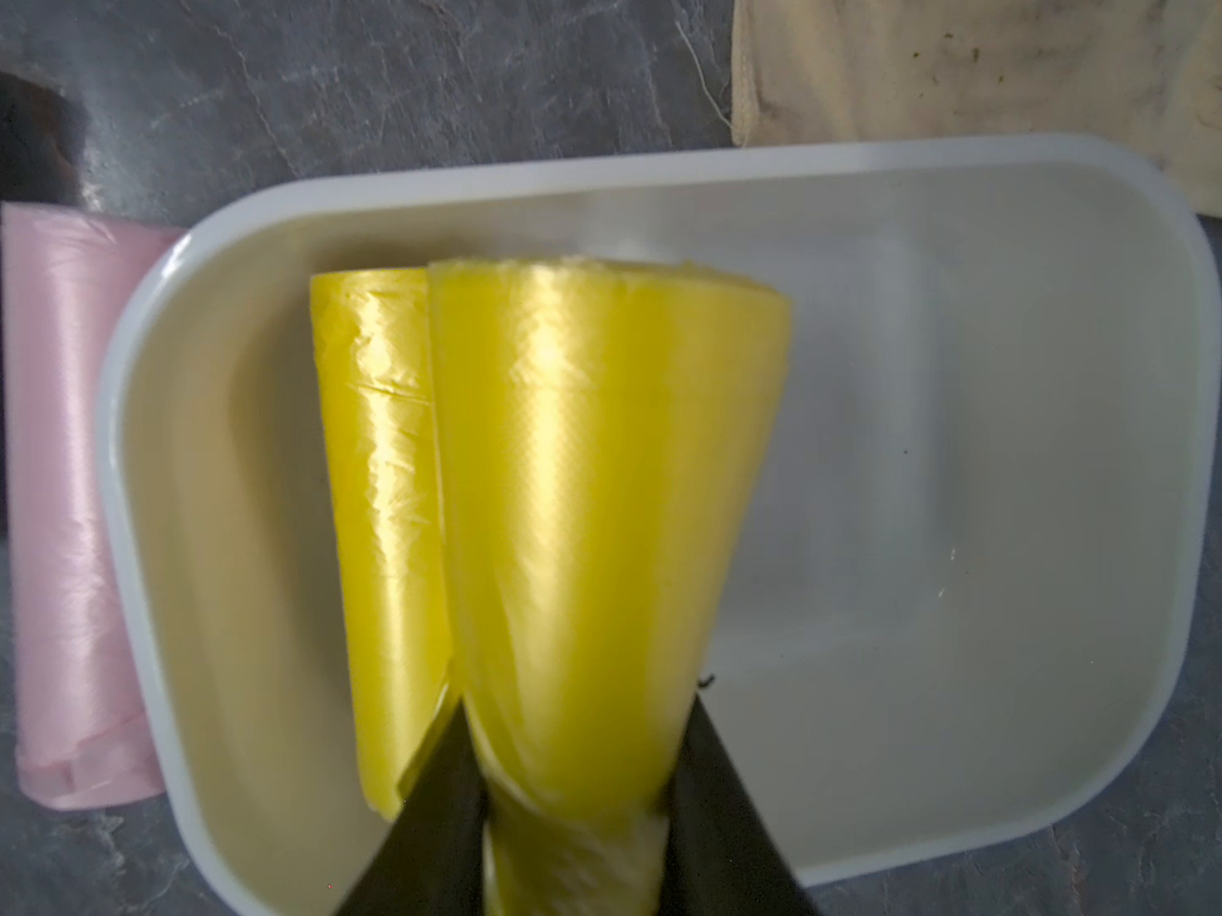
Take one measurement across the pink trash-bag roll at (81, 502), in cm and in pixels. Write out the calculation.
True size ≈ 12.7 cm
Edges: (72, 809), (91, 215)
Size in the image = √((91 − 72)² + (809 − 215)²) = 594 px
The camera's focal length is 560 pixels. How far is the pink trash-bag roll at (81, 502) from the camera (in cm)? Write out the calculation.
Distance from the camera = focal length × true size ÷ size in the image = 560 × 12.7 ÷ 594 = 12.0 cm
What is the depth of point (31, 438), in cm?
12.0
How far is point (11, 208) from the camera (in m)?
0.122
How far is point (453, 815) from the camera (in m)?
0.067
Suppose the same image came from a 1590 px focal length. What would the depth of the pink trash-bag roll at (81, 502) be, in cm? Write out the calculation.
Distance from the camera = focal length × true size ÷ size in the image = 1590 × 12.7 ÷ 594 = 34.0 cm
